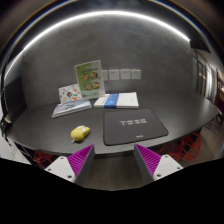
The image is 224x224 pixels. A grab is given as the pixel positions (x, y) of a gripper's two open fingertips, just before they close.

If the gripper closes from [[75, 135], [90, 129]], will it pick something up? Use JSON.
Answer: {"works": false, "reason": "finger_hits_object"}

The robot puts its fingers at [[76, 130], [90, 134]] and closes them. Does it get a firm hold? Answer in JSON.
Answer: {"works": true}

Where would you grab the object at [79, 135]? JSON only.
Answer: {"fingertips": [[70, 135], [85, 140]]}

